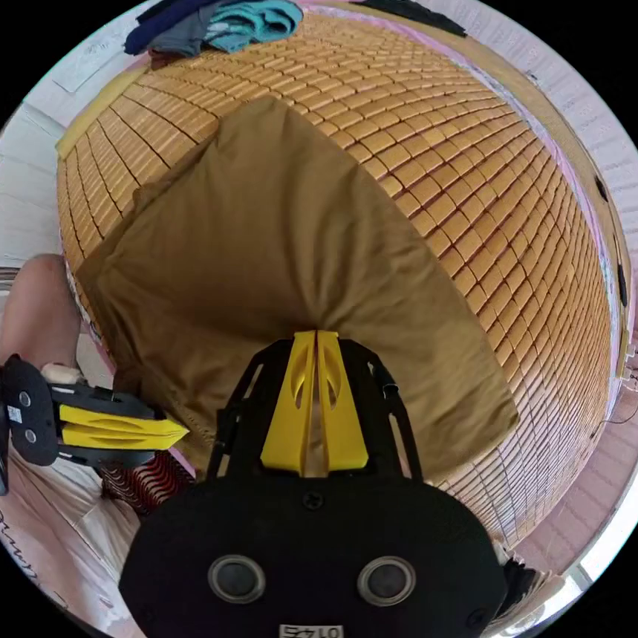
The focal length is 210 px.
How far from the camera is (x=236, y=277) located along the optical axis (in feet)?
0.520

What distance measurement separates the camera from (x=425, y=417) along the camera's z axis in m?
0.160

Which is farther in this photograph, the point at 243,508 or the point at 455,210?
the point at 455,210

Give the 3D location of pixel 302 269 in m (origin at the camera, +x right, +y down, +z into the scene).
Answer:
(-0.013, -0.038, 0.160)

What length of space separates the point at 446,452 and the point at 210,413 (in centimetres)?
23.2

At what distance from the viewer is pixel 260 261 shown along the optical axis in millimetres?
159

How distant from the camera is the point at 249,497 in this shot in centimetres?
3.9

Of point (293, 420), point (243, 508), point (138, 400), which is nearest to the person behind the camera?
point (243, 508)

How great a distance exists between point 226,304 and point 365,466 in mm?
149

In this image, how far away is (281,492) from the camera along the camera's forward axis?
41 millimetres

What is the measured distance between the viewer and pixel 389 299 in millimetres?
161

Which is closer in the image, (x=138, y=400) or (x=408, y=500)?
(x=408, y=500)

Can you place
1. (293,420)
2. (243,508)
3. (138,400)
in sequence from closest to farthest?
(243,508) → (293,420) → (138,400)

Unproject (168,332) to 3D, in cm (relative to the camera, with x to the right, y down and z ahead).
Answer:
(-13.5, 1.0, 15.7)

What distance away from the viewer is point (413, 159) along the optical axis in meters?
0.166

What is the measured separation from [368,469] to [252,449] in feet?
0.124

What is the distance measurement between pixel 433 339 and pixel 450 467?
0.474 ft

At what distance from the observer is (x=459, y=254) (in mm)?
165

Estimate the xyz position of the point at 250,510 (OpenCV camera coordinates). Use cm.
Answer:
(-1.7, 4.7, 3.6)

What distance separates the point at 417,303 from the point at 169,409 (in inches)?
9.65

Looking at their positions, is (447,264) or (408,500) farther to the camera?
(447,264)

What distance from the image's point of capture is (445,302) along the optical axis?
0.534 ft

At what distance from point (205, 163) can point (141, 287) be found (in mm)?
138
